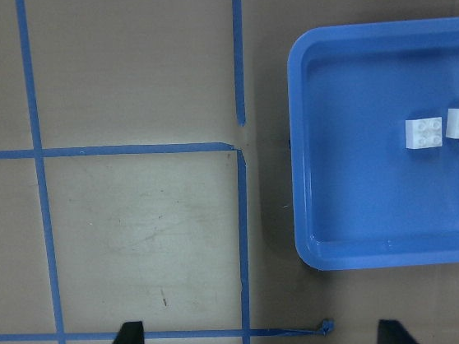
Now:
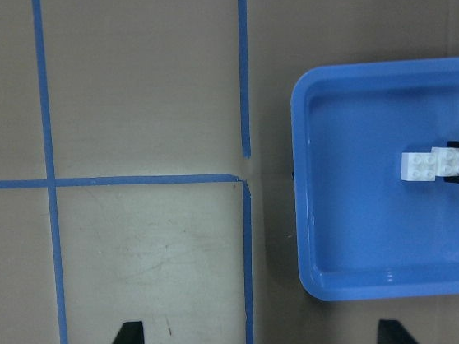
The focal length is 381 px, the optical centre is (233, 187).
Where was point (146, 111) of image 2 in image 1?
[135, 76]
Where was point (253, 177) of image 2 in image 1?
[248, 145]
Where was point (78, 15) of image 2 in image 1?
out of view
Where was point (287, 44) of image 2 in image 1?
[284, 3]
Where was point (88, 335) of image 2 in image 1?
[82, 306]
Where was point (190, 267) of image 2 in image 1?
[184, 238]
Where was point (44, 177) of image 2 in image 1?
[31, 147]
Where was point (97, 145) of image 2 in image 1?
[85, 112]
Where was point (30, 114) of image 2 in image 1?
[13, 80]
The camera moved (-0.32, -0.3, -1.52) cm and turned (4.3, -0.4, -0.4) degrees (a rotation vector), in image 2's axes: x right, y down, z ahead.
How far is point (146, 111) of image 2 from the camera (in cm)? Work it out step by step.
Match in image 1: (135, 76)
Lens distortion: small
With the camera's turn undone = (135, 76) rotated by (-4.3, 0.4, 0.4) degrees = (140, 106)
Disparity in x = 140 - 146 = -6 px, too small to triangulate
Depth by eye ~ 46.0 cm
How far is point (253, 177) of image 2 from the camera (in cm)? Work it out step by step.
Match in image 1: (248, 145)
Lens distortion: small
With the camera's turn undone = (248, 145) rotated by (-4.3, 0.4, 0.4) degrees = (251, 174)
Disparity in y = 174 - 177 = -3 px, too small to triangulate
Depth by eye ~ 46.6 cm
